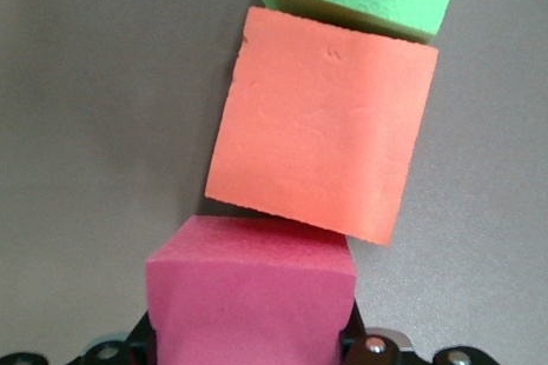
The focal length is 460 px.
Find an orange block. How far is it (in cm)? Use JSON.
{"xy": [324, 108], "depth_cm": 13.8}
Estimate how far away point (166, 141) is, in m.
0.20
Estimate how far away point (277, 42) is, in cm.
13.9
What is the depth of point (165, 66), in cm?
20.0
